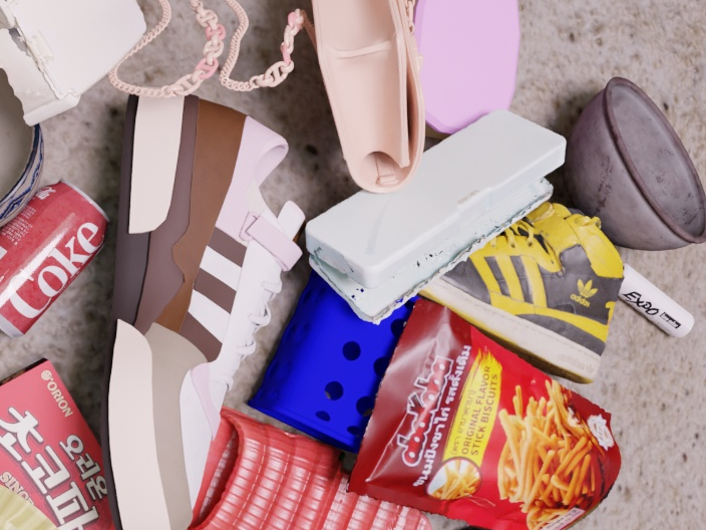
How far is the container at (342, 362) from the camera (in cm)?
65.1
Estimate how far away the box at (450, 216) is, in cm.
62.4
